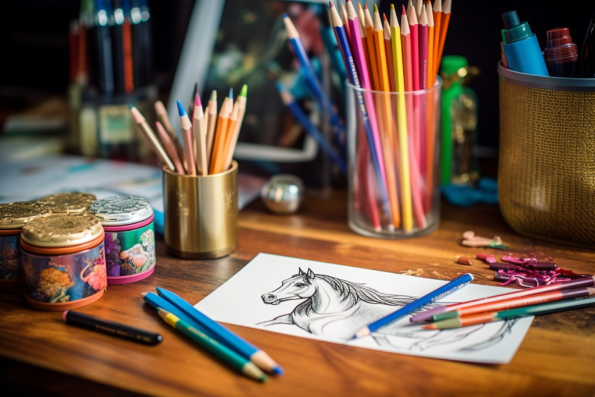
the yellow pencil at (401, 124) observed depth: 29.4 in
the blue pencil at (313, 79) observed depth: 31.7 in
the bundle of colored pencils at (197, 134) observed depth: 27.9 in
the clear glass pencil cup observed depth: 30.0 in
